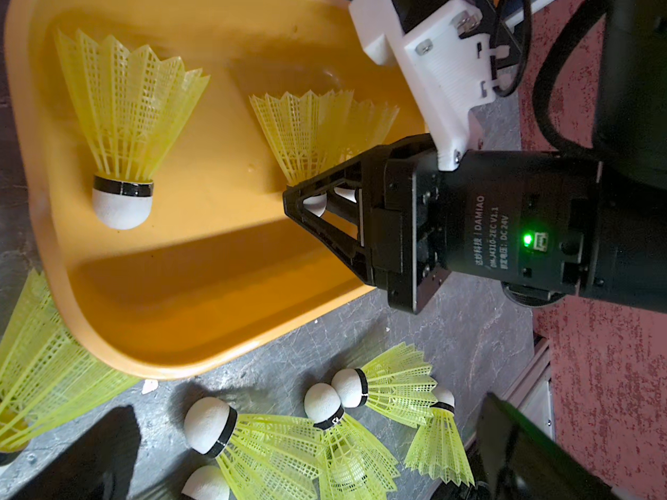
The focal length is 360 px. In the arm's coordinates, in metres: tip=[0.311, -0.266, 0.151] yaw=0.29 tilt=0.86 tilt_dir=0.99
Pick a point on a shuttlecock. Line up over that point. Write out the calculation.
Shuttlecock: at (135, 94)
Spot straight below the gripper: (192, 353)
Offset right in the image ≈ -0.021 m
Offset up in the image ≈ 0.102 m
Image right, in the arm's axes = (cos(yaw), sin(yaw)) = (cos(0.29), sin(0.29)) = (0.958, 0.286)
Image up, in the arm's axes = (-sin(yaw), cos(yaw)) = (-0.286, 0.958)
Move = offset right · image right + offset up · image up = -0.021 · (0.958, 0.286) + 0.102 · (-0.286, 0.958) = (-0.049, 0.092) m
Goal = tip + move = (0.311, -0.266) + (-0.049, 0.092) = (0.262, -0.174) m
Distance to move = √((-0.049)² + 0.092²) = 0.104 m
Lined up already (within 0.02 m)? 0.104 ≥ 0.02, so no
